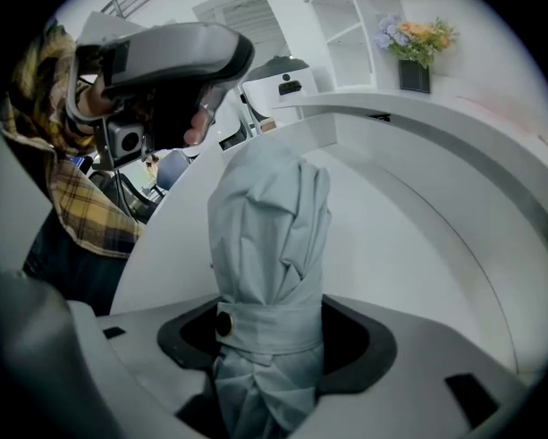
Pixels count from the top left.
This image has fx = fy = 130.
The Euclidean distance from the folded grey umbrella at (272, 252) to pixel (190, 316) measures 0.061 meters.
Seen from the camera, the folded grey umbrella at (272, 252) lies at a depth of 0.075 meters.
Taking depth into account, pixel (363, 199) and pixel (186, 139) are 0.214 meters apart.
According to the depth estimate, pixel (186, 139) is 0.093 meters from the camera.
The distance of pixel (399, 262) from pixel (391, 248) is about 0.018 meters.
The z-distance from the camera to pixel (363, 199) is 0.166 meters.
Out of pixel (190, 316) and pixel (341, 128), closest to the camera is pixel (190, 316).
